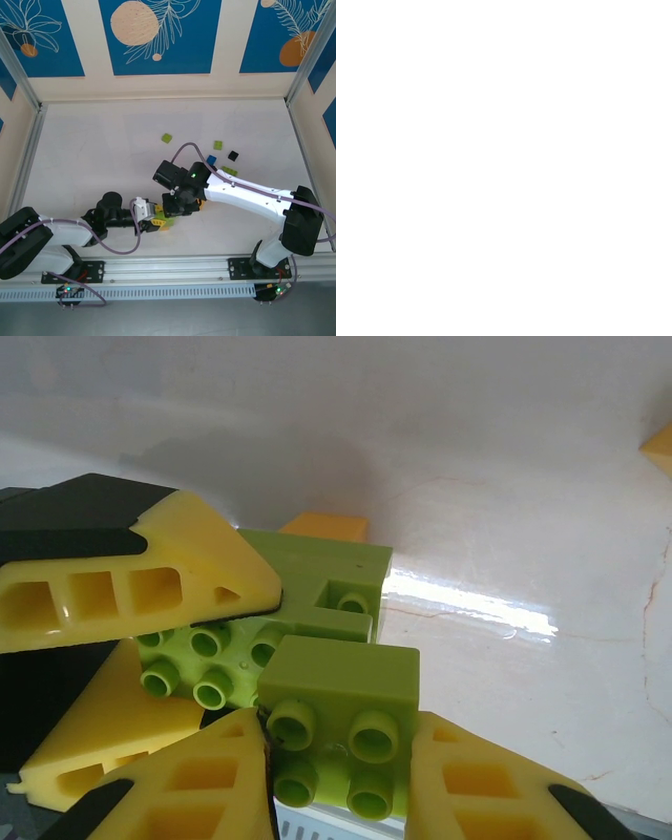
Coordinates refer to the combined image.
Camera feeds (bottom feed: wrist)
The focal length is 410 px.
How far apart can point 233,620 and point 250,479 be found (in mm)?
116

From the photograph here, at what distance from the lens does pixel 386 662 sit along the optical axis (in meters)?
0.088

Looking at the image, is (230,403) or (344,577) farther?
(230,403)

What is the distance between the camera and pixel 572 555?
6.99 inches

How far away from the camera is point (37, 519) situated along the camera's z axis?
0.084m

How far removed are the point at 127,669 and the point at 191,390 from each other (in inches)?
5.26

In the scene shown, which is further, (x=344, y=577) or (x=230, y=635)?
(x=344, y=577)

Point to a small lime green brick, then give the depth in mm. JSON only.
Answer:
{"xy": [341, 676], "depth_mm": 83}

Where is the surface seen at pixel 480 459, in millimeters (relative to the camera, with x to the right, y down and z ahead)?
(61, -54, 172)

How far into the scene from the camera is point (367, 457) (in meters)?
0.183

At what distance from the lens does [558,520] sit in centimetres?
17.4

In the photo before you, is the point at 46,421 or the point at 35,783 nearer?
the point at 35,783

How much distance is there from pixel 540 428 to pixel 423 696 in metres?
0.141

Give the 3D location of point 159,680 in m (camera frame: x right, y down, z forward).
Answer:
(-0.049, 0.026, 0.114)

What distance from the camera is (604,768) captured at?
0.701 ft

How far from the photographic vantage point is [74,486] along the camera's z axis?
0.104 metres

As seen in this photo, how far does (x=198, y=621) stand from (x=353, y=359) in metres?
0.131

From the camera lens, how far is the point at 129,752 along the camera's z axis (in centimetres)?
10.4
